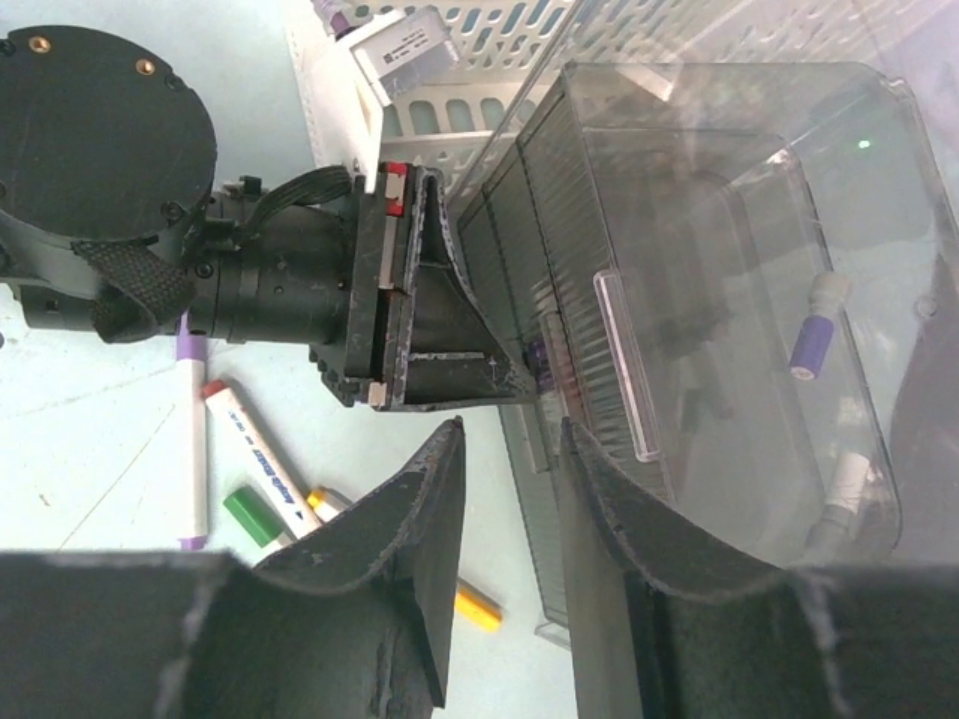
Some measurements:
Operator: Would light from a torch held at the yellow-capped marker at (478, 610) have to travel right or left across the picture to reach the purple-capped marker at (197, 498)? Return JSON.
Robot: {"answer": "left"}
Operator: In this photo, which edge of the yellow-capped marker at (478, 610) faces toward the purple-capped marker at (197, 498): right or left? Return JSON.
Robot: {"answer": "left"}
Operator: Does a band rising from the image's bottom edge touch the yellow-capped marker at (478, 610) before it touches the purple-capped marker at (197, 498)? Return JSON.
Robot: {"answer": "yes"}
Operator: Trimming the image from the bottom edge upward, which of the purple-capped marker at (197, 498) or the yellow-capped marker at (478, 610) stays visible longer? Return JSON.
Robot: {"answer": "the purple-capped marker"}
